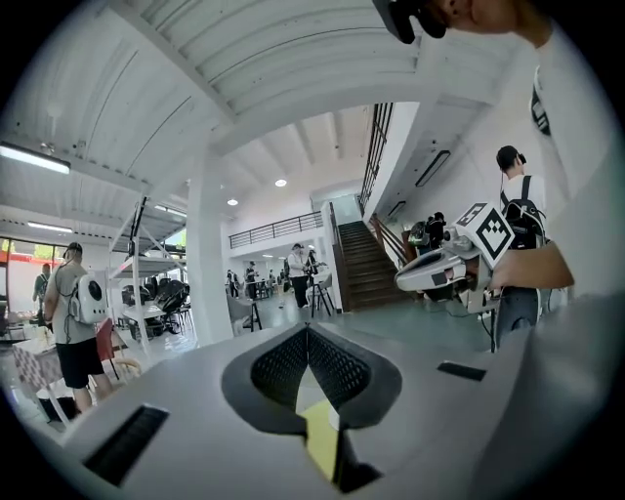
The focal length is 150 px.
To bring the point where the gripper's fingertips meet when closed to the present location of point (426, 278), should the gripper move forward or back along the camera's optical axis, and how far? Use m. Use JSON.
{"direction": "forward", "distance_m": 0.078}

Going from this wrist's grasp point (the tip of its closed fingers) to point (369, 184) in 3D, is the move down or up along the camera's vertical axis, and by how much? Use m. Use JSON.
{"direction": "up", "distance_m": 2.022}

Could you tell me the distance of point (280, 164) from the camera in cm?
588.0

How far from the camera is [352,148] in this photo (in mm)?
5381

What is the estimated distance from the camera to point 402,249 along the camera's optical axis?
8.996ft

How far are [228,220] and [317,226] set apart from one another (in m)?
4.67

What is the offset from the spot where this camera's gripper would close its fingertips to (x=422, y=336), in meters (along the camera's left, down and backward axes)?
(-1.123, 0.826, -1.018)

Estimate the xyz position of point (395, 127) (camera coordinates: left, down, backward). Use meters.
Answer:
(-1.221, -1.713, -1.541)

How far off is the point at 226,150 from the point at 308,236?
201.38 inches

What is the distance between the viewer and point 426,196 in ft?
9.45

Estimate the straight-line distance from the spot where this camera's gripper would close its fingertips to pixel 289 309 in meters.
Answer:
3.47

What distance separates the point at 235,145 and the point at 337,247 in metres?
2.14

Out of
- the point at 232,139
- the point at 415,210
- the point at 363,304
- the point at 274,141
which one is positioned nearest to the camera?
the point at 232,139

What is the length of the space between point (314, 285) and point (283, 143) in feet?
17.16

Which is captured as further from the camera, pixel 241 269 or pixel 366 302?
pixel 241 269

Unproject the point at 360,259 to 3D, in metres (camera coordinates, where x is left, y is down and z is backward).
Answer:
(-1.341, 0.274, -3.701)

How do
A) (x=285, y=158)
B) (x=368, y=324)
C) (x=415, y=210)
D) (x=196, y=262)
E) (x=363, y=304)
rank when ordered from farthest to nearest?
1. (x=285, y=158)
2. (x=415, y=210)
3. (x=363, y=304)
4. (x=368, y=324)
5. (x=196, y=262)

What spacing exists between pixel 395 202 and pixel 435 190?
1402mm

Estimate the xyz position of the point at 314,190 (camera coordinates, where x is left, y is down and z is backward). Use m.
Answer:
(-0.260, -2.671, -6.508)

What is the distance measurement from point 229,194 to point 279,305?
5864mm

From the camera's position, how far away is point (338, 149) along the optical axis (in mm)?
5457

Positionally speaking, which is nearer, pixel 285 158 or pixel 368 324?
pixel 368 324

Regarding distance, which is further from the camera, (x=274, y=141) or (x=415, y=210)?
(x=274, y=141)

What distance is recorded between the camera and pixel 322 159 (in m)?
6.03

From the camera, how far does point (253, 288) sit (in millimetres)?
5259

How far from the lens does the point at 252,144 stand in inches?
172.89

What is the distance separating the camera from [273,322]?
244.3 centimetres
